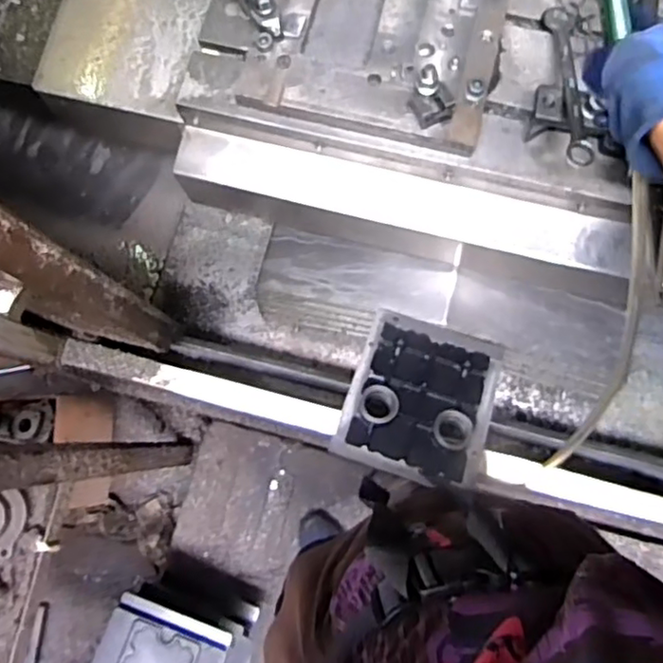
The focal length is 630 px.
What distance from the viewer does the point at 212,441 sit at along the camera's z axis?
1426mm

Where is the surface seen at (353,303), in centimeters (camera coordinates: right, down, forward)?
(3.7, -5.2, 105.0)

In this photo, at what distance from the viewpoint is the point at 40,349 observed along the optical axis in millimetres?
667

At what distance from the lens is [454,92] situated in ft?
2.627

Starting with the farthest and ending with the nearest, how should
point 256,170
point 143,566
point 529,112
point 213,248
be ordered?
point 143,566 > point 213,248 > point 256,170 > point 529,112

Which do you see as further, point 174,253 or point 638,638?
point 174,253

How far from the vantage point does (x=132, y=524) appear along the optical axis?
4.875ft

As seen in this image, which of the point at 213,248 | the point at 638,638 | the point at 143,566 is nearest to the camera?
the point at 638,638

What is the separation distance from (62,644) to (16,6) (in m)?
1.324

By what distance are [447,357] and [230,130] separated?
1.536 feet

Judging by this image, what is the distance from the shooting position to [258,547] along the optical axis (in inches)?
54.36

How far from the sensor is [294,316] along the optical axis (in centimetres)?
109.4

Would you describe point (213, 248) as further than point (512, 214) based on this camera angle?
Yes

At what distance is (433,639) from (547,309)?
0.754 metres

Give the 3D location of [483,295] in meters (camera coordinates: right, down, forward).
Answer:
(0.243, -0.062, 1.002)

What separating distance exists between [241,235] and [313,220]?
19.6 cm

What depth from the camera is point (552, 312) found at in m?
1.026

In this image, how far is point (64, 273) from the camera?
2.097ft

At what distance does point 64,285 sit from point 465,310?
0.608 m

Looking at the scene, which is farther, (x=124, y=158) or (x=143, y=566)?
(x=143, y=566)

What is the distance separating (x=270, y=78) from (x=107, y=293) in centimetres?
35.6

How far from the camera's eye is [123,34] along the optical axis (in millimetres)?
911

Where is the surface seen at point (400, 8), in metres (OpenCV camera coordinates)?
(0.096, -0.448, 0.823)
